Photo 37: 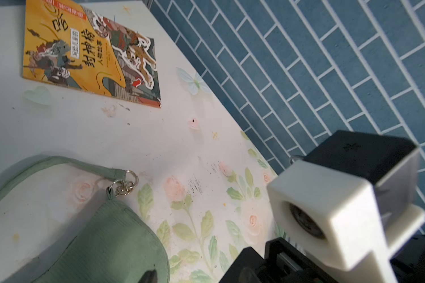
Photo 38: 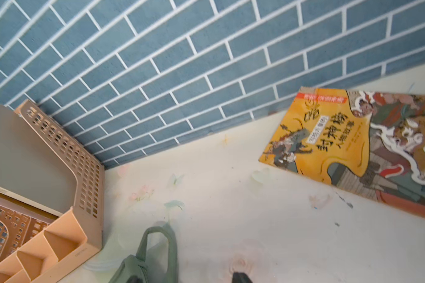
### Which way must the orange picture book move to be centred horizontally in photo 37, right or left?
right

